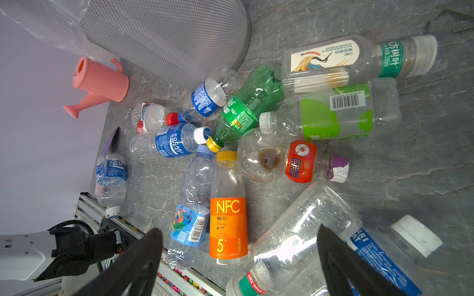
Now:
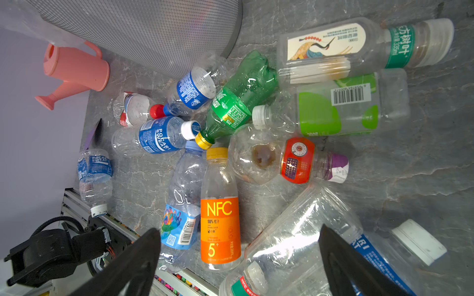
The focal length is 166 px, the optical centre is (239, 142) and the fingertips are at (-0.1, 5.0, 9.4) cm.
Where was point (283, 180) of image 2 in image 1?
[288, 181]
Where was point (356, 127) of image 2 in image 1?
[353, 129]
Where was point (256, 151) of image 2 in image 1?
[263, 154]
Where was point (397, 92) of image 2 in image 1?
[389, 98]
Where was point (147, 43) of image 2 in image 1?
[168, 58]
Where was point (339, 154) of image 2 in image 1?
[340, 156]
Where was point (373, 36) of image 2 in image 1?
[366, 50]
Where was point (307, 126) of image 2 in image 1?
[309, 129]
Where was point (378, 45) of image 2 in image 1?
[372, 58]
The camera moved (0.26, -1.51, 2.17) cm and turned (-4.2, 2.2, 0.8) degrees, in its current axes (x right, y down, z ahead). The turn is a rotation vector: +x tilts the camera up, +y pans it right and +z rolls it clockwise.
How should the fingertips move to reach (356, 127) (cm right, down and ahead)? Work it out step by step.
Match in image 1: (353, 129)
Lens distortion: small
Corrected for the turn = (353, 129) rotated by (4.2, -2.2, -0.8) degrees = (345, 116)
Disparity in x = 345 - 356 = -11 px
Pixels from centre = 345 - 239 = 106 px
Depth = (focal length * move right - pixels from centre * move ahead) / disparity = (166 * 0.26 - 106 * 2.17) / (-11) = (43.16 - 230.02) / (-11) = -186.86 / (-11) = 17.0 cm
Right of the camera = (x - centre x) * depth / focal length = (356 - 239) * 17.0 / 166 = 12.0 cm
Down from the camera = (y - centre y) * depth / focal length = (127 - 142) * 17.0 / 166 = -1.5 cm
Offset = (right, down, depth) - fingertips = (12.0, -1.5, 17.0) - (-0.1, 5.0, 9.4) = (12.1, -6.5, 7.6) cm
Is that point where the fingertips would close? no
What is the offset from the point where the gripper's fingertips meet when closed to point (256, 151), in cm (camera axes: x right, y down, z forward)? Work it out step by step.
Match in image 1: (263, 154)
Lens distortion: small, but non-square pixels can throw off triangulation
Depth by eye: about 21.4 cm
Right of the camera = (x - centre x) * depth / focal length = (256 - 239) * 21.4 / 166 = 2.2 cm
Down from the camera = (y - centre y) * depth / focal length = (151 - 142) * 21.4 / 166 = 1.2 cm
Offset = (right, down, depth) - fingertips = (2.2, 1.2, 21.4) - (-0.1, 5.0, 9.4) = (2.3, -3.8, 12.0) cm
Is that point where the fingertips would close? no
